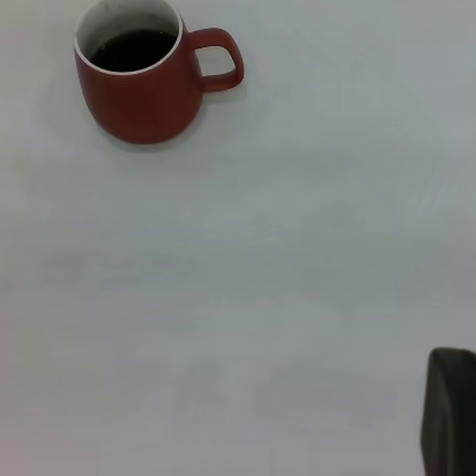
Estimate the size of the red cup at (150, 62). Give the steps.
Physical size ≈ 11.1 cm
Opposite edges: (99, 1), (194, 115)
Size in the image = sqrt((194 - 99)^2 + (115 - 1)^2) = 148 px
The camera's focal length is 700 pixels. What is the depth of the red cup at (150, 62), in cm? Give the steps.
Distance = focal length * physical size / size in the image = 700 * 11.1 / 148 = 52.5 cm
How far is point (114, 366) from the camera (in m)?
0.484
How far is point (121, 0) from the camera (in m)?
0.535
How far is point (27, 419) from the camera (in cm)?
46.8
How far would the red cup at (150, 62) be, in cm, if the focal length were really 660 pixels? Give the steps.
Distance = focal length * physical size / size in the image = 660 * 11.1 / 148 = 49.5 cm
